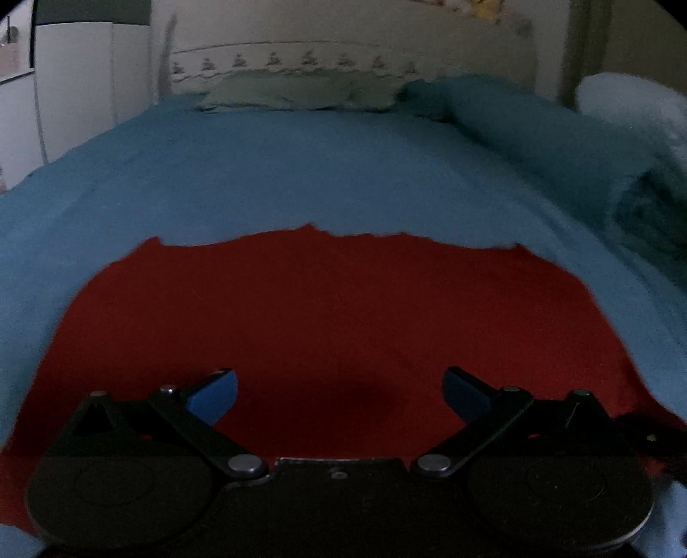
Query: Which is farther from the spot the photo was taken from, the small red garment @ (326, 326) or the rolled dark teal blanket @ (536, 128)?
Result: The rolled dark teal blanket
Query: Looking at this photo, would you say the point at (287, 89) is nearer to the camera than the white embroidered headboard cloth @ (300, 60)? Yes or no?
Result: Yes
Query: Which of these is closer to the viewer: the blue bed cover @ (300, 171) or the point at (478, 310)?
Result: The point at (478, 310)
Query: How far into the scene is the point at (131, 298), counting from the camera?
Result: Approximately 19.7 centimeters
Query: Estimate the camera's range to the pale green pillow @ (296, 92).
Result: Approximately 88.5 centimeters
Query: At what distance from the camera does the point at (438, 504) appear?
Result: Approximately 4.8 centimeters
